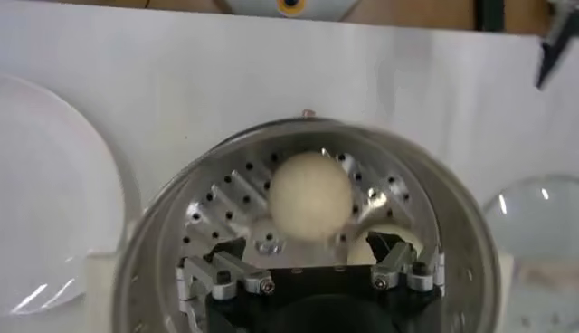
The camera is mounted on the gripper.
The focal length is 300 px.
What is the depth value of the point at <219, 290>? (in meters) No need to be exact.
Looks like 0.14 m.
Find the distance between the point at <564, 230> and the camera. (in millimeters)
The depth is 462 mm.
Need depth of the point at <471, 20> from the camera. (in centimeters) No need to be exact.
Approximately 90 cm.
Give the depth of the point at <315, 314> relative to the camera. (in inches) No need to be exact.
Estimated at 5 in.
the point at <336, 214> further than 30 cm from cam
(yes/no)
no
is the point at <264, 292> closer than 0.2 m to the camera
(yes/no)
yes
